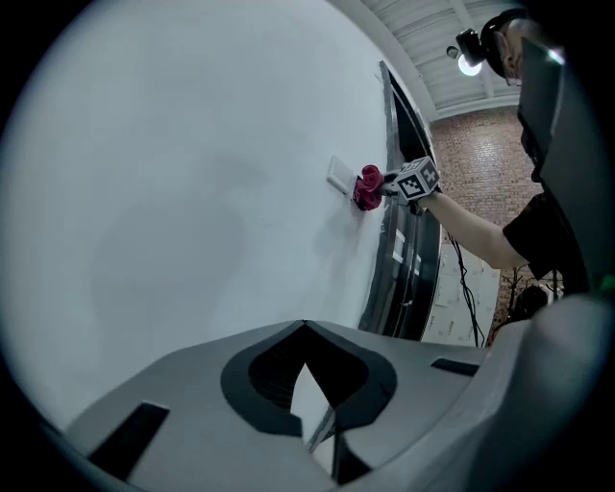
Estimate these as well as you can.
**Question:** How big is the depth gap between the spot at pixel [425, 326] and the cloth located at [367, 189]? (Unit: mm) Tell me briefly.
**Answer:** About 1232 mm.

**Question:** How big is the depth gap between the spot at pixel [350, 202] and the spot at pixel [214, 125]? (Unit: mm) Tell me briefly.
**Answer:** About 210 mm.

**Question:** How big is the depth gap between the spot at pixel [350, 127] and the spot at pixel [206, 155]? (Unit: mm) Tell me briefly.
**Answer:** About 213 mm.

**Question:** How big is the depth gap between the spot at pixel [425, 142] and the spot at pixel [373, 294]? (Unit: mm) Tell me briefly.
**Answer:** About 747 mm.

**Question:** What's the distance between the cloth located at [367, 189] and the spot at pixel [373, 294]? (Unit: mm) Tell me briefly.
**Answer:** ~345 mm

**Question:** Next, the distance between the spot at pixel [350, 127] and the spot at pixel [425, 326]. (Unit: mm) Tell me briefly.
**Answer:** The distance is about 2592 mm.

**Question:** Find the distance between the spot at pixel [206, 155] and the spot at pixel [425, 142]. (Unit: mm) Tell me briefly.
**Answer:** My estimate is 2137 mm.

